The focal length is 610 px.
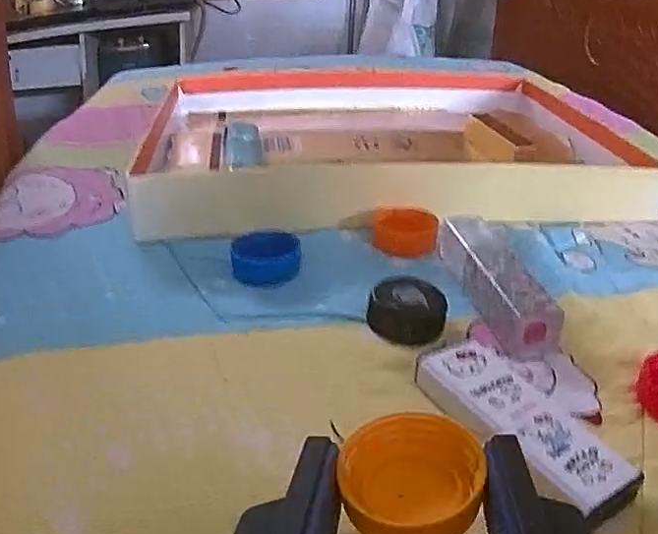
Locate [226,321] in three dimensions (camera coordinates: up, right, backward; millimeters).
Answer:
(-20, -39, -228)

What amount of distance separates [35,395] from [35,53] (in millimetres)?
1821

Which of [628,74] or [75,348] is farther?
[628,74]

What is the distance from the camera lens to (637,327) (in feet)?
0.73

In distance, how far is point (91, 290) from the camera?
0.25m

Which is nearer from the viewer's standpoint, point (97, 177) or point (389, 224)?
point (389, 224)

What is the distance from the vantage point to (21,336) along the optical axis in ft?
0.71

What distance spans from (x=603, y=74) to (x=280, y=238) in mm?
883

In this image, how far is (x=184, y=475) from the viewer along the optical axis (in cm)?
16.0

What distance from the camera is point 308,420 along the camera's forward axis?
181 millimetres

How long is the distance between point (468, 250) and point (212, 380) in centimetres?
11.8

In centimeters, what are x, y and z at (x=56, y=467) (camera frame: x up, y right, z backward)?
(-5.7, -8.2, -15.9)

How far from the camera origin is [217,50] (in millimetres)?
2201

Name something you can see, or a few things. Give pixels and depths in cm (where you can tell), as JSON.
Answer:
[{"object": "large orange cap", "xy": [411, 486], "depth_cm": 11.3}, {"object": "silvery box", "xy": [500, 289], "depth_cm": 22.1}, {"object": "white Hello Kitty box", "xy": [529, 432]}, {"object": "blue cap", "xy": [266, 258], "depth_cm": 26.7}, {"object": "black cap", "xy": [408, 309], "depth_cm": 21.7}, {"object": "small orange cap", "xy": [406, 230], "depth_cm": 29.2}]

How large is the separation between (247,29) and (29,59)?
0.86m

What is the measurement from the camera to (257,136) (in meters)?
0.38

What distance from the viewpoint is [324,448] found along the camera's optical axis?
4.46 inches

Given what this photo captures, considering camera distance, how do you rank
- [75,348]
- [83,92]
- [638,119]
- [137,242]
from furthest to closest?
[83,92] > [638,119] > [137,242] > [75,348]
